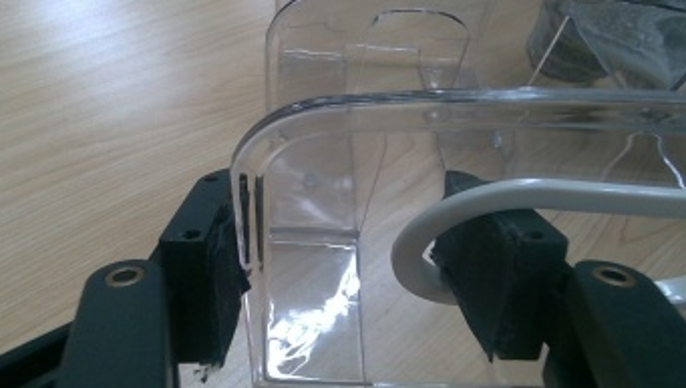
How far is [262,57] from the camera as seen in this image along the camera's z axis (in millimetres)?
315

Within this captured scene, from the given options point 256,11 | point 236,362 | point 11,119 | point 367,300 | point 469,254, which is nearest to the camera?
point 469,254

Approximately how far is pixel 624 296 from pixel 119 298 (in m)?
0.079

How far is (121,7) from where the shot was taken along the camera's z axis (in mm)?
340

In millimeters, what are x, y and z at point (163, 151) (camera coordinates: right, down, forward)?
(-104, -24, 248)

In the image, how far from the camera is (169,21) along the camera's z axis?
33.3 cm

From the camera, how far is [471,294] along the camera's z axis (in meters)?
0.091

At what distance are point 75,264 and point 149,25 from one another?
0.210 meters

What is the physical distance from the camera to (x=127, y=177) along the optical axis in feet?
0.764

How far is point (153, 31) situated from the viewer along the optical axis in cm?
32.3

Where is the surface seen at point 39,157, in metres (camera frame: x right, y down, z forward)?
(-0.171, -0.020, 0.234)

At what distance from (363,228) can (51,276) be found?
0.488ft

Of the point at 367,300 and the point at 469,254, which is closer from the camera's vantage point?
the point at 469,254

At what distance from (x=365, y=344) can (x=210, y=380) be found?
6.7 centimetres

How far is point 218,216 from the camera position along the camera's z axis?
83mm

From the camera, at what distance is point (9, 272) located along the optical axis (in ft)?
0.624

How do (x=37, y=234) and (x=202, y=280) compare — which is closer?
(x=202, y=280)

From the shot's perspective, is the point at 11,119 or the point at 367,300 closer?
the point at 367,300

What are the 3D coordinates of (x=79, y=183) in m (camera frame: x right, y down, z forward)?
(-0.142, -0.005, 0.226)

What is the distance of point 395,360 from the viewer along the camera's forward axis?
0.187 meters

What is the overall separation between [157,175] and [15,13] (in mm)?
212

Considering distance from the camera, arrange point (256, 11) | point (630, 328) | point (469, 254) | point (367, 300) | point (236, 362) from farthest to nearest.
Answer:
point (256, 11)
point (367, 300)
point (236, 362)
point (469, 254)
point (630, 328)

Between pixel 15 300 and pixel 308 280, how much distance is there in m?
0.131
